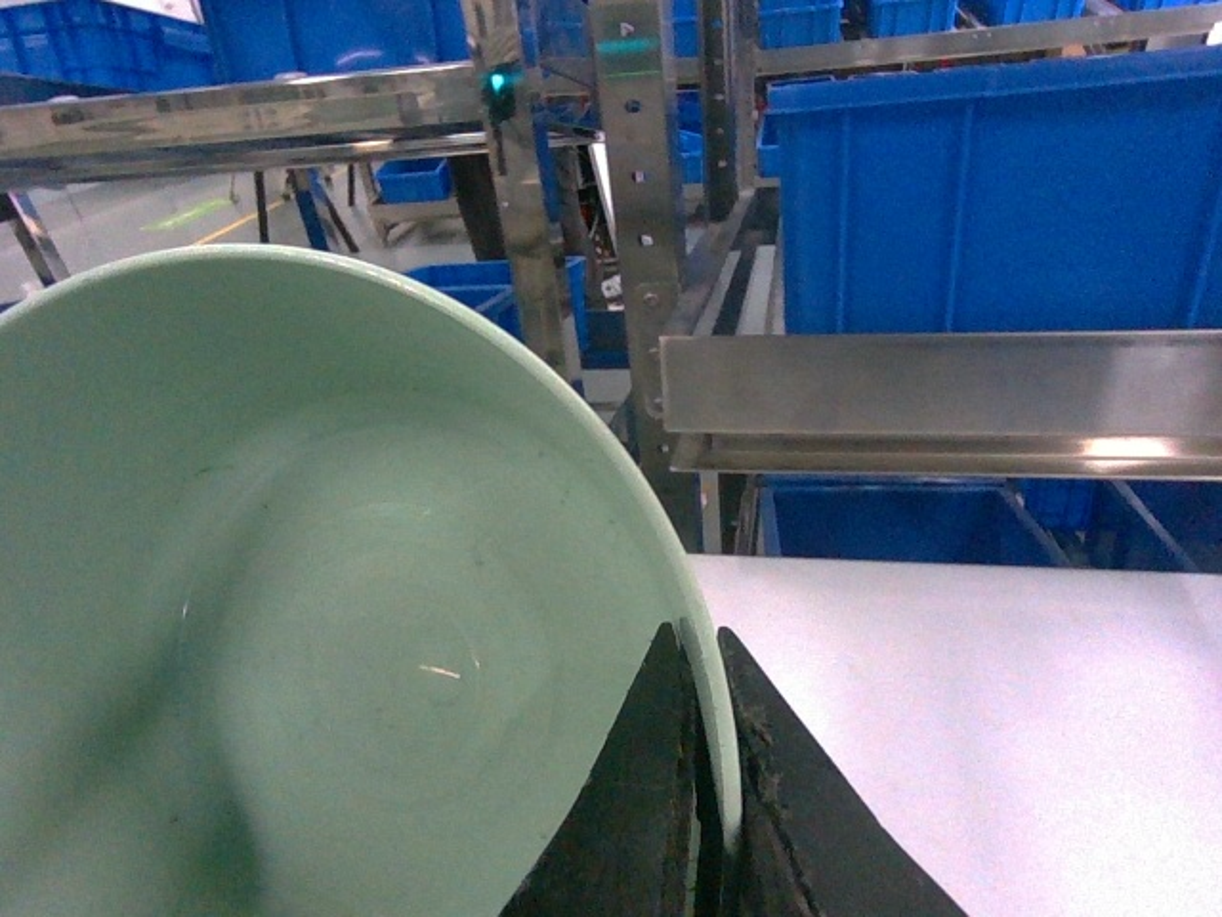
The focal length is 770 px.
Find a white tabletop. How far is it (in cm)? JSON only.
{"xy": [993, 726], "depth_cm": 47.1}
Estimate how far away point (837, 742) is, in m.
0.471
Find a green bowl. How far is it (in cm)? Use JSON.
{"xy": [325, 612], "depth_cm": 13.0}
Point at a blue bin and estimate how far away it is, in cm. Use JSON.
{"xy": [993, 199], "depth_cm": 46.0}
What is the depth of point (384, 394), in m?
0.114
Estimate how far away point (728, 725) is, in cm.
7.8
